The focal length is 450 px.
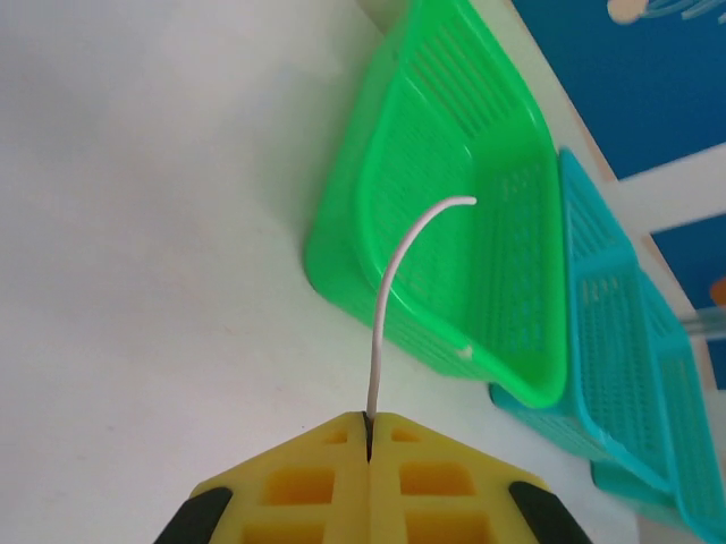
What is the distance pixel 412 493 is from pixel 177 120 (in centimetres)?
28.3

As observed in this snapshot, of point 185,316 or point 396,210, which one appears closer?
point 185,316

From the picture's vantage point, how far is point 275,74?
1.189 ft

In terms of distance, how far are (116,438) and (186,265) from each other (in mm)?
99

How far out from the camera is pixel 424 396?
1.281 feet

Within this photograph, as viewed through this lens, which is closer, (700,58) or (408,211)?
(408,211)

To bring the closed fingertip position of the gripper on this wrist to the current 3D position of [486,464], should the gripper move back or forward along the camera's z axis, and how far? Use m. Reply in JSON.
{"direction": "back", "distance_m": 0.024}

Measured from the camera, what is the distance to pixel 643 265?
2.426 feet

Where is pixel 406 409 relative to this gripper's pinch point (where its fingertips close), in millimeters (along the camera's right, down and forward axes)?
(34, 80, 276)

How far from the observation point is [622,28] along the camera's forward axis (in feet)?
1.514

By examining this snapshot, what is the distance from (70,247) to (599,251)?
0.671m

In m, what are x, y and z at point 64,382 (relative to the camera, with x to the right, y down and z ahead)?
(-0.141, 0.052, 0.207)

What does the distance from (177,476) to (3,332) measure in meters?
0.107

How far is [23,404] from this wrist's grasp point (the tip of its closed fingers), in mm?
183

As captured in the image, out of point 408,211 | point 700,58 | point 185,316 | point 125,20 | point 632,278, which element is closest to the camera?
point 185,316

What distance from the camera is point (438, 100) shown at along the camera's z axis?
52.1 cm

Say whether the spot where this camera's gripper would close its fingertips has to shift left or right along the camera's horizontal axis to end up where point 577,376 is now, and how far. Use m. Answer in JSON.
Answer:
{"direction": "right", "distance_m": 0.181}

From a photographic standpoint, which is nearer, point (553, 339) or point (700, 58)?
point (553, 339)

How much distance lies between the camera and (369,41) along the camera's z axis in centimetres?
47.9

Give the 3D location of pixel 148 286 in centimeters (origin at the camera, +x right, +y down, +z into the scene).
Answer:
(-12.0, 0.8, 24.6)

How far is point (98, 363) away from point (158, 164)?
12.1 centimetres

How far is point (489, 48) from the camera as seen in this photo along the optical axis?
18.78 inches

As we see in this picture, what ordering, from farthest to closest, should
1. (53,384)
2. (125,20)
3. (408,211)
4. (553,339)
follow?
(408,211) > (553,339) > (125,20) > (53,384)

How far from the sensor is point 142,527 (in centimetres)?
21.4

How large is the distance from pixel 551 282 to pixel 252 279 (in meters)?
0.284

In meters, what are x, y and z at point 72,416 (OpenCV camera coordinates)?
(-0.136, 0.068, 0.206)

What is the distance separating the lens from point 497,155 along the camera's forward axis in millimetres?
550
